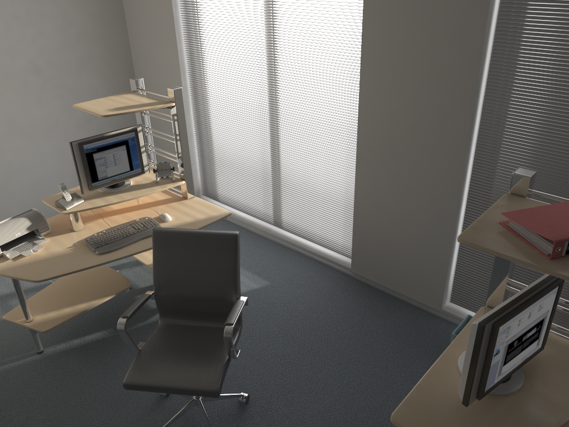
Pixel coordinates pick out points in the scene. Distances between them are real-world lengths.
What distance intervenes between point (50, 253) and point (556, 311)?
319cm

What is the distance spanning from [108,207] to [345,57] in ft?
6.66

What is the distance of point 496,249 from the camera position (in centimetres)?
166

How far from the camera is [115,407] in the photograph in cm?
294

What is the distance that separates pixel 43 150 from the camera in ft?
15.4

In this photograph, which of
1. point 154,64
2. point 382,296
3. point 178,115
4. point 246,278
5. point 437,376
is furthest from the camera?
point 154,64

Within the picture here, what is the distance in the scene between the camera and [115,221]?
3.46m

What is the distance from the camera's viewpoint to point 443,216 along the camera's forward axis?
3.28m

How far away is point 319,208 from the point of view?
4.13 m

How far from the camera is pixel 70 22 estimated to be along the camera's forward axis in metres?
4.52

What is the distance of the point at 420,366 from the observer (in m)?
3.17

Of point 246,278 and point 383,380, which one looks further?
point 246,278

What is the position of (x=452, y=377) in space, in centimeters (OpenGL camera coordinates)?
(66, -64, -193)

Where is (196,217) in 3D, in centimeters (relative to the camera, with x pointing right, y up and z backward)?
(-62, -3, -348)

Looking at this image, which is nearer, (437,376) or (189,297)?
(437,376)

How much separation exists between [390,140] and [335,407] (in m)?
1.75

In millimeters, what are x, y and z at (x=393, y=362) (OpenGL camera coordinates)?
(707, -967, -3206)

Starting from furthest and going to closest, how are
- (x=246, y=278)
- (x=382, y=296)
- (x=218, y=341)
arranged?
(x=246, y=278)
(x=382, y=296)
(x=218, y=341)

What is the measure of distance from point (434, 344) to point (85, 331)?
2.46m

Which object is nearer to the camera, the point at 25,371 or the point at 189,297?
the point at 189,297

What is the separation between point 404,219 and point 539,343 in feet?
5.43

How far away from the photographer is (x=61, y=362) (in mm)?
3281

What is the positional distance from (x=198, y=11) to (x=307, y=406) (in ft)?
10.8
